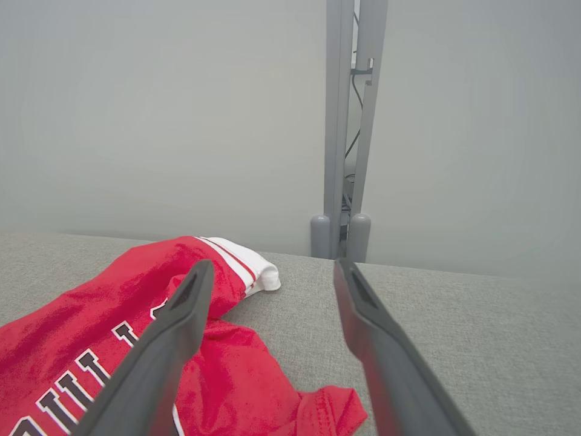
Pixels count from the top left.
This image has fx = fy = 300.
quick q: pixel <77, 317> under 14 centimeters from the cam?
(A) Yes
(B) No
(B) No
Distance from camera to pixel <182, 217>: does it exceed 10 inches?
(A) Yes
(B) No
(A) Yes
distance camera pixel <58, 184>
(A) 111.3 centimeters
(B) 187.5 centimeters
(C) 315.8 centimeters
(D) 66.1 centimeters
(D) 66.1 centimeters
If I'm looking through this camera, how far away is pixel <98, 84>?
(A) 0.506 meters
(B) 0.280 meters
(A) 0.506 meters
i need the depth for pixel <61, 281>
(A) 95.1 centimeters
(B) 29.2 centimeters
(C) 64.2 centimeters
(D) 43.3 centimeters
(B) 29.2 centimeters
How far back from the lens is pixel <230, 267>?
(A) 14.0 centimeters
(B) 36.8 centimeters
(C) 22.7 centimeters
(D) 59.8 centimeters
(C) 22.7 centimeters
